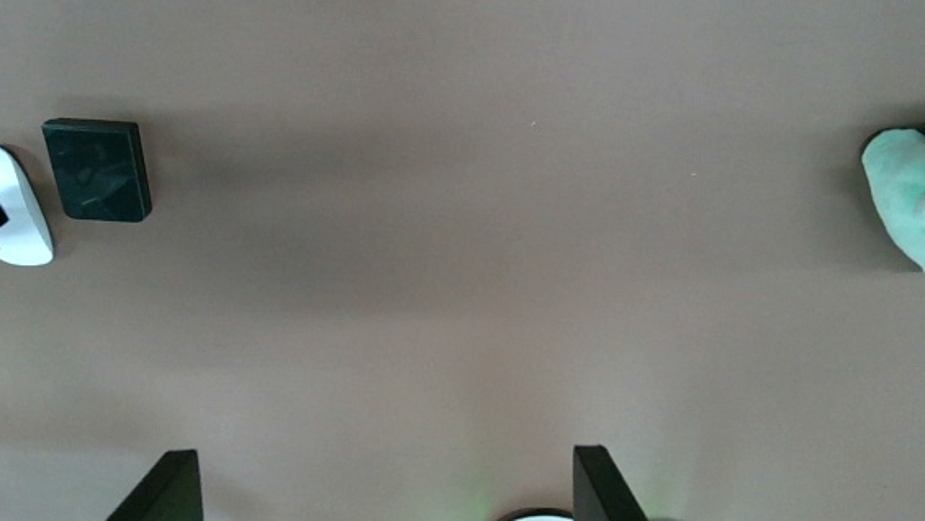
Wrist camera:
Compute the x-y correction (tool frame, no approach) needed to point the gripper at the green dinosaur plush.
0.333 m to the right and 0.074 m up should do it.

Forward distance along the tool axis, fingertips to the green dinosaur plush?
Roughly 0.266 m ahead of the tips.

